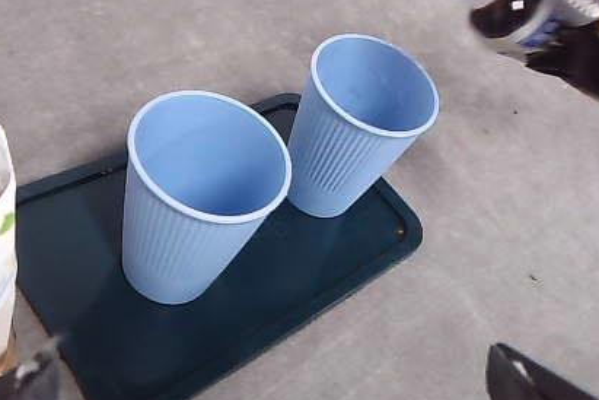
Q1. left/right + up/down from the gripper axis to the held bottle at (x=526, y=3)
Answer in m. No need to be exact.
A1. 0.14 meters right and 0.05 meters up

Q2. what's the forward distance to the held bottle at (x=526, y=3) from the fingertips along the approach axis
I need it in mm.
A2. 292 millimeters

